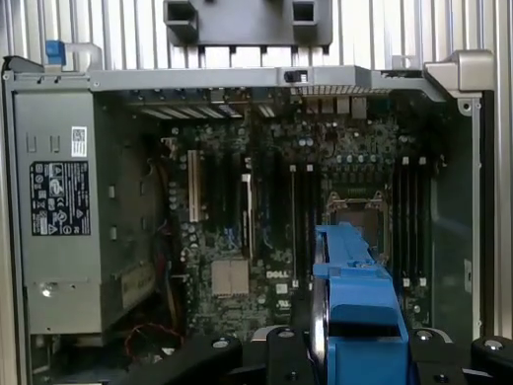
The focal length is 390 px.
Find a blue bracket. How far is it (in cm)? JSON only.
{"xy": [367, 362], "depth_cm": 10.7}
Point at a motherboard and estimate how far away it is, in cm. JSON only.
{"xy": [257, 176], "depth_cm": 44.1}
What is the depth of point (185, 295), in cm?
49.6
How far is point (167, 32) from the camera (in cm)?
49.1
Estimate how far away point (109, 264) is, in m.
0.358
